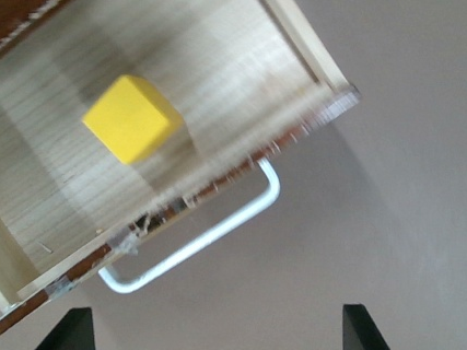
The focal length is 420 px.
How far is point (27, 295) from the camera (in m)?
0.32
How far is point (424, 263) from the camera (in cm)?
45.6
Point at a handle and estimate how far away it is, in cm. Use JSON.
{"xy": [195, 243], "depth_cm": 33.3}
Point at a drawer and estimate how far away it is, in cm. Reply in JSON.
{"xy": [14, 158], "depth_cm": 37.1}
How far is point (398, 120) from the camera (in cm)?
45.2
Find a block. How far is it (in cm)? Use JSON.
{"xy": [132, 118], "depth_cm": 30.7}
